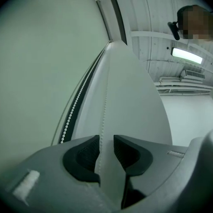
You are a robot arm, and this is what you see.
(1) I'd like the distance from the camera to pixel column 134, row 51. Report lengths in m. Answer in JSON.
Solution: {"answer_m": 1.070}
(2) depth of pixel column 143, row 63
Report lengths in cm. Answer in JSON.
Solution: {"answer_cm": 126.0}
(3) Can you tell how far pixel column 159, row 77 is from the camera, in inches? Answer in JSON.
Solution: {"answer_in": 57.4}
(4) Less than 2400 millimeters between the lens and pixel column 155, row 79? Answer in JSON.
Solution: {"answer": true}
